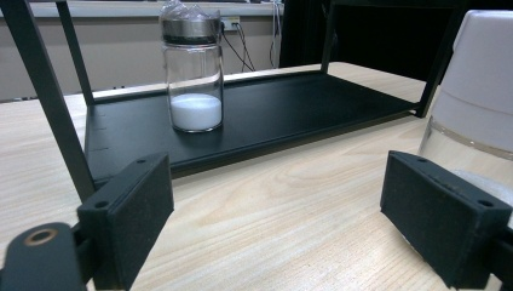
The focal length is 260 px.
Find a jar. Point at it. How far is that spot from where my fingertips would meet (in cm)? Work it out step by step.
Where the fingertips would meet: pixel (278, 163), depth ≈ 11.4 cm
Jar: pixel (191, 32), depth ≈ 22.4 cm
Ahead = object depth - fingertip depth = 22.4 - 11.4 = 11.0 cm
Right of the fingertips ≈ -6.5 cm
Down from the fingertips ≈ -10.4 cm
Distance = sqrt(ahead^2 + right^2 + down^2) = sqrt(11.0^2 + (-6.5)^2 + (-10.4)^2) = 16.5 cm
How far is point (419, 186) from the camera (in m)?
0.069
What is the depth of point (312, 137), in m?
0.275
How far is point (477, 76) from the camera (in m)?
0.105
